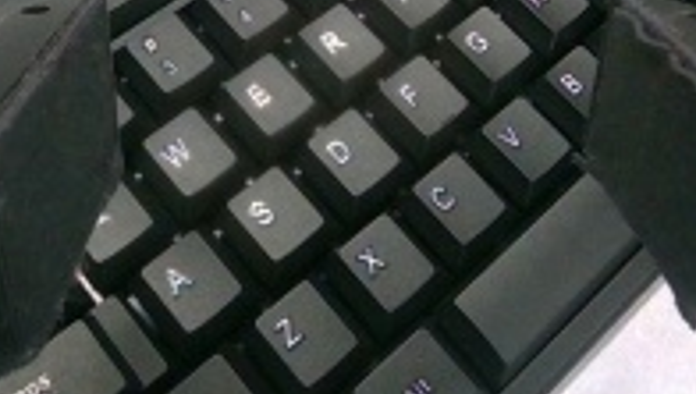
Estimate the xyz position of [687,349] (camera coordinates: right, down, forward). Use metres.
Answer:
(0.067, 0.030, 0.162)

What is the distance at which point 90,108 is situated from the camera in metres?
0.098

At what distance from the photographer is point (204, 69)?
0.146 m

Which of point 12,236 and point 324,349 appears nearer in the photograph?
point 12,236

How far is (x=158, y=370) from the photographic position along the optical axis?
129 millimetres

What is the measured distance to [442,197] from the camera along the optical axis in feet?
0.476

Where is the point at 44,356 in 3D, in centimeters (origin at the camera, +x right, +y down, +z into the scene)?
(-5.0, 2.6, 12.6)

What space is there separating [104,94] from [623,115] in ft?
0.225

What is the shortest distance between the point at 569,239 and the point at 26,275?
0.100 m

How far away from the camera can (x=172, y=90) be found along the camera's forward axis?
0.143 m

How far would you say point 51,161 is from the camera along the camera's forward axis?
8.7cm

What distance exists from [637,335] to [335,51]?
0.083m

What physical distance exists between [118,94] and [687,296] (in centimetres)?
10.3

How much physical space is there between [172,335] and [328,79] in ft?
0.184

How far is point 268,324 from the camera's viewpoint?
0.133 metres

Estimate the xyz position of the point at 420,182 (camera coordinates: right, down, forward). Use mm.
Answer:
(13, -3, 145)

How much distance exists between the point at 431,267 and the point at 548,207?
28 mm

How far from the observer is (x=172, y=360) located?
13.2cm

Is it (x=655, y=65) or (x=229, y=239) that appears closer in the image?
(x=655, y=65)

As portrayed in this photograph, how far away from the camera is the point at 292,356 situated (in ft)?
0.432

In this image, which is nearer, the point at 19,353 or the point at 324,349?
the point at 19,353
